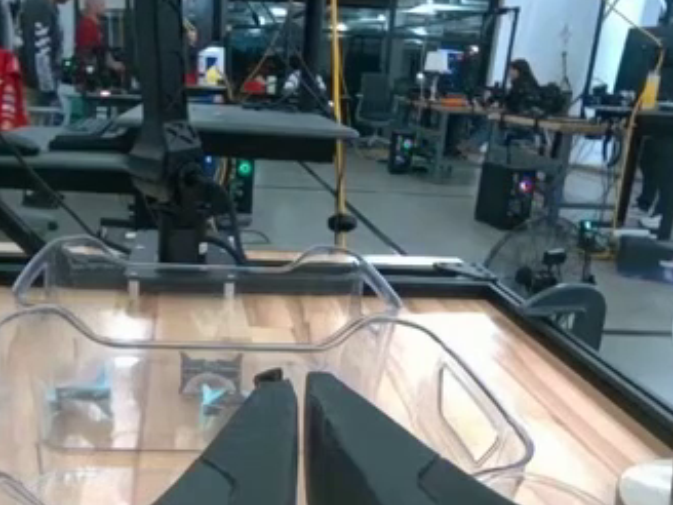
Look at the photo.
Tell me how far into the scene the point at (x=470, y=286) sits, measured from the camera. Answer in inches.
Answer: 32.4
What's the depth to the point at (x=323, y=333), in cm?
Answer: 65.8
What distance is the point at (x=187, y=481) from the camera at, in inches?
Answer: 2.6
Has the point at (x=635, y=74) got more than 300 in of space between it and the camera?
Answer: no
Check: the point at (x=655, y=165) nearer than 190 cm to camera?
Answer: no
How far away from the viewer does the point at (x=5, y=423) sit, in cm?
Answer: 33.9
